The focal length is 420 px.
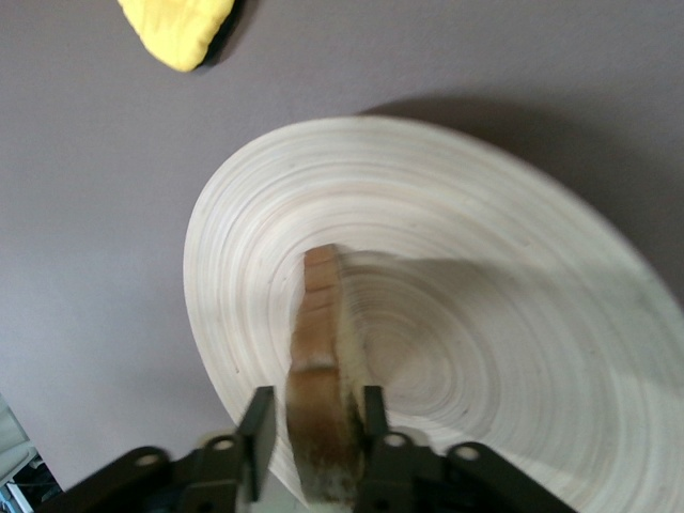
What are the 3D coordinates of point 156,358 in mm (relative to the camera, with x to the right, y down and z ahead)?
(-210, 112, 459)

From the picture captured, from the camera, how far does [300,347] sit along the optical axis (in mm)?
156

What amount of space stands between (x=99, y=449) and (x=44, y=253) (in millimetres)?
405

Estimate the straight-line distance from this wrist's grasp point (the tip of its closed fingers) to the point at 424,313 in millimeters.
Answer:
78

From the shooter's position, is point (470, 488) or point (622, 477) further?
point (622, 477)

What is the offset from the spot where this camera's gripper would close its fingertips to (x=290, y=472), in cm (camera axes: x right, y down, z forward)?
(-3.3, 11.2, 16.4)

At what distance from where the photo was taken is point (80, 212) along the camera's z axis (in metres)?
0.424

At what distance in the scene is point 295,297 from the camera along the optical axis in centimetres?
25.7

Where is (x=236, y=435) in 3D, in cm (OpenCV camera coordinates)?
(-3.2, 5.3, 12.2)

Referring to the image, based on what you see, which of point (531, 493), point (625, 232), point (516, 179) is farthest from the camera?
point (625, 232)

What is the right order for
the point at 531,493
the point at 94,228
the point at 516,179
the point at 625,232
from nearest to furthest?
the point at 531,493, the point at 516,179, the point at 625,232, the point at 94,228

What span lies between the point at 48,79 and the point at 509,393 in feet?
1.445

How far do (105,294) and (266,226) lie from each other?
13.08 inches

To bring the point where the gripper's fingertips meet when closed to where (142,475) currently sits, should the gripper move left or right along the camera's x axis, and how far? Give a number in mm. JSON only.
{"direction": "left", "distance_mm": 39}

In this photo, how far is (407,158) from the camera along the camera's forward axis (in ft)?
0.564

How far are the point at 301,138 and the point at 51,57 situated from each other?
0.302 m

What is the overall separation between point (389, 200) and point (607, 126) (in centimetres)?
9.3

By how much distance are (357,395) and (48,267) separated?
0.534 meters

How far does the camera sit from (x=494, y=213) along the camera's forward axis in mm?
168

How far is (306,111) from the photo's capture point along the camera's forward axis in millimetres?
236

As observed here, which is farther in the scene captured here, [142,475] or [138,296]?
[138,296]

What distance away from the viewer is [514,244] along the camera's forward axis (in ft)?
0.558

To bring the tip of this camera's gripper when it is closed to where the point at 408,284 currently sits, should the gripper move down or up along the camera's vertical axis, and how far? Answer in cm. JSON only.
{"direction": "up", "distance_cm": 4.6}

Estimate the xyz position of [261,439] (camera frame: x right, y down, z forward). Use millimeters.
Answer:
(-27, 58, 132)

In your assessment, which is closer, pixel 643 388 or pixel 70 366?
pixel 643 388

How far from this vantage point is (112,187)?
0.374 meters

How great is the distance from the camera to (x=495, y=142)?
190mm
